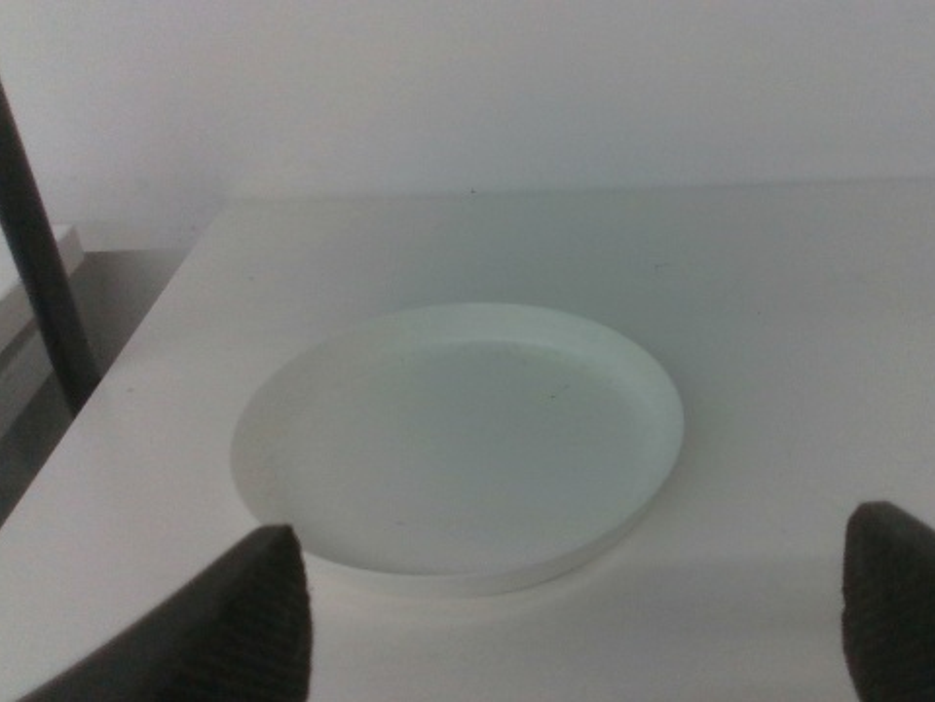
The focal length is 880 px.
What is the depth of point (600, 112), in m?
0.587
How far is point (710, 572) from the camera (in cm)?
31.4
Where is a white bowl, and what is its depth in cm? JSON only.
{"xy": [460, 439], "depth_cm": 37.9}
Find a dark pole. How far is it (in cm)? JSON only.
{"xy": [16, 195], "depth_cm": 40.2}
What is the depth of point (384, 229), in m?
0.577
